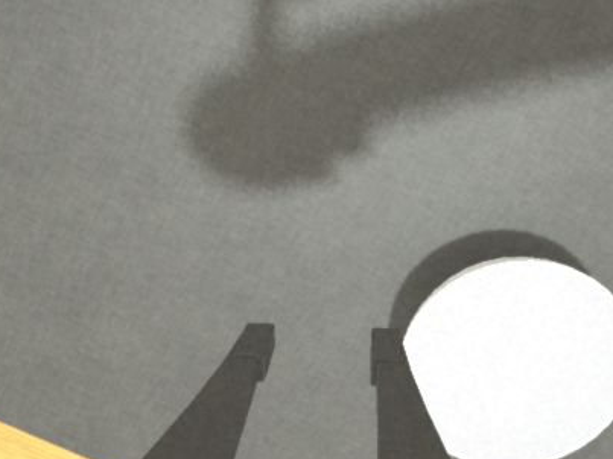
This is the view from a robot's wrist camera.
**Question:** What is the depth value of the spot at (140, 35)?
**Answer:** Estimated at 0.372 m.

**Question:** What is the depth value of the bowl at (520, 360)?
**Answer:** Estimated at 0.412 m.

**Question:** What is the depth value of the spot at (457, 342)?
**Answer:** Estimated at 0.412 m.

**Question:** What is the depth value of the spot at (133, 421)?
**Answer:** Estimated at 0.462 m.

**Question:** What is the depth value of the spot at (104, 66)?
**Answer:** Estimated at 0.380 m.

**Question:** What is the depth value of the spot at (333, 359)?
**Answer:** Estimated at 0.430 m.

